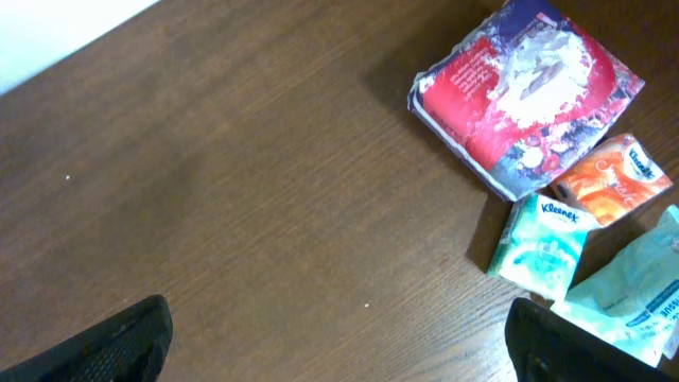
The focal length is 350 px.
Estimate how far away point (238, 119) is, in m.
0.31
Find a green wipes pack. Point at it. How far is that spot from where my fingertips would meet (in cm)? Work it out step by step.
Where the fingertips would meet: pixel (335, 316), depth ≈ 9.5 cm
Green wipes pack: pixel (538, 250), depth ≈ 26.3 cm
Forward = object depth − fingertip depth = 26.3 − 9.5 = 16.8 cm
Right of the fingertips ≈ 15.5 cm
Down from the fingertips ≈ 1.2 cm
Straight-line distance = √(forward² + right² + down²) = √(16.8² + 15.5² + 1.2²) = 22.9 cm
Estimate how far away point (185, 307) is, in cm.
28.1
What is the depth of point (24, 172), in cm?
30.0
